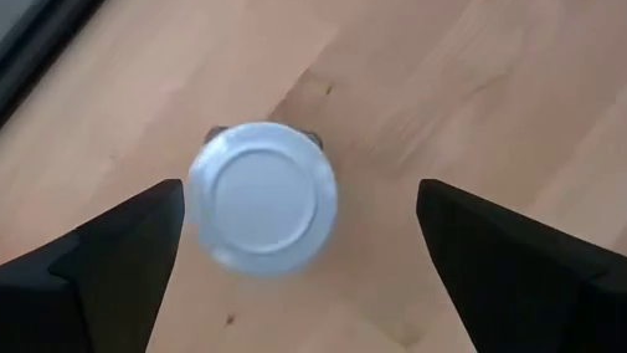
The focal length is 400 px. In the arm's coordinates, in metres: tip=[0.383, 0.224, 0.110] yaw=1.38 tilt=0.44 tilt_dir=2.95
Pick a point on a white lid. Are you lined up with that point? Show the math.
White lid: at (261, 198)
Spot straight below the gripper: (297, 201)
Error right in the picture ≈ -0.010 m
Error up in the picture ≈ 0.001 m
Picture right, in the arm's axes = (cos(yaw), sin(yaw)) = (cos(1.38), sin(1.38)) = (0.190, 0.982)
Picture up, in the arm's axes = (-sin(yaw), cos(yaw)) = (-0.982, 0.190)
Move = error right × picture right + error up × picture up = -0.010 × (0.190, 0.982) + 0.001 × (-0.982, 0.190) = (-0.003, -0.010) m
Goal = tip + move = (0.383, 0.224) + (-0.003, -0.010) = (0.380, 0.214) m
Length of the move = √((-0.003)² + (-0.010)²) = 0.010 m
Lined up (within 0.02 m)? 0.010 < 0.02, so yes
